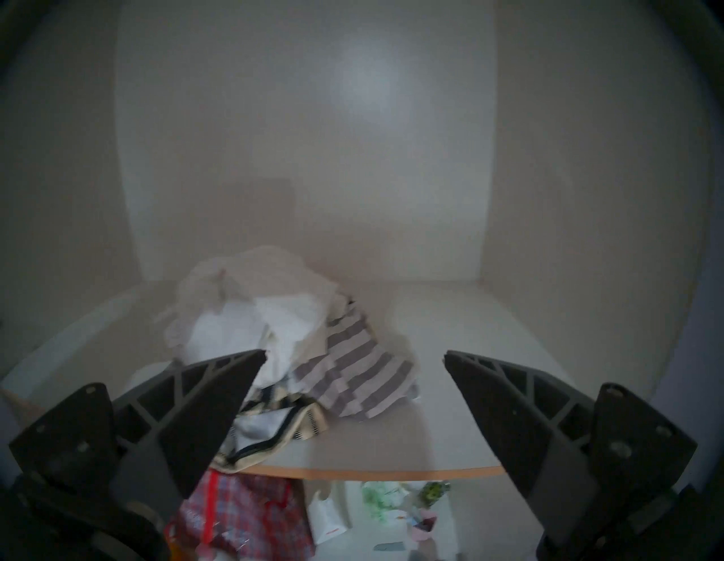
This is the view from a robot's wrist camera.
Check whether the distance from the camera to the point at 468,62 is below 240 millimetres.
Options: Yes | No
No
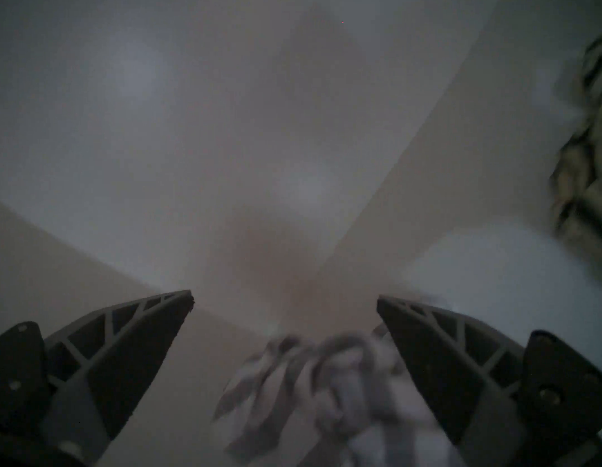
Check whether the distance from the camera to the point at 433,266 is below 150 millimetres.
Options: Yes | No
No
